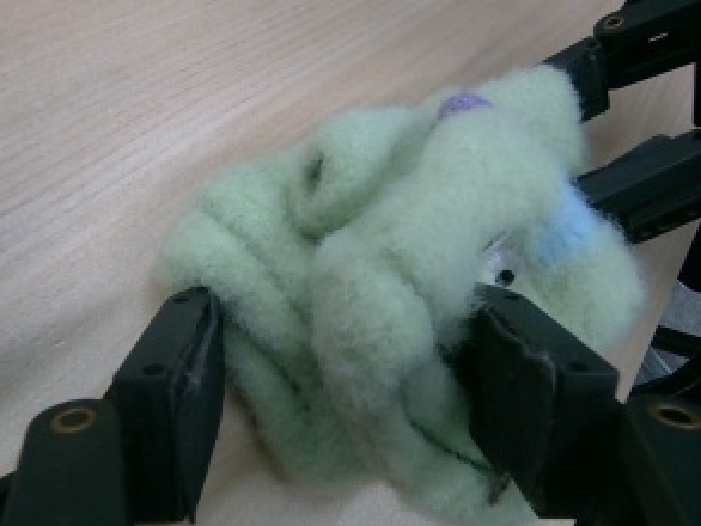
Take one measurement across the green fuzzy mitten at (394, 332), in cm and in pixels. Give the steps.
True span ≈ 8.4 cm
Edges: (239, 388), (628, 248)
Span in the image = √((628 − 239)² + (388 − 248)²) = 413 px
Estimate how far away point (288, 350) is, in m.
0.098
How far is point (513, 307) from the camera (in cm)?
8.2
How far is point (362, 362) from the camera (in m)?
0.083
